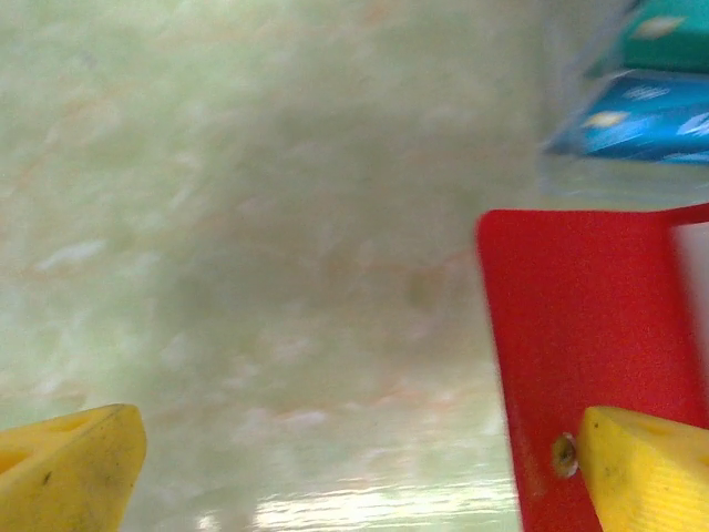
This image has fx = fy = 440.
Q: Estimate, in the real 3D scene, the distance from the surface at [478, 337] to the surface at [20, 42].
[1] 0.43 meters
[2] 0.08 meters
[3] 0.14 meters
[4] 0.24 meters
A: 4
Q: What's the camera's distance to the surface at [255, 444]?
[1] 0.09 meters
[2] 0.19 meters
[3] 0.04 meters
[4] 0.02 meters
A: 2
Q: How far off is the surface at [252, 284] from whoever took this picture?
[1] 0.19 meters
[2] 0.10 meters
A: 1
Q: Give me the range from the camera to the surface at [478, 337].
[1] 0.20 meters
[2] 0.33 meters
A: 1
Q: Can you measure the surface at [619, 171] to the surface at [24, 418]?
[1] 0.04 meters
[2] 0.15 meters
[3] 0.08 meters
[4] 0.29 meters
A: 4
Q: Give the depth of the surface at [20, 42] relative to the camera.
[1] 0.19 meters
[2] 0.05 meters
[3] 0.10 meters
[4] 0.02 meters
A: 1
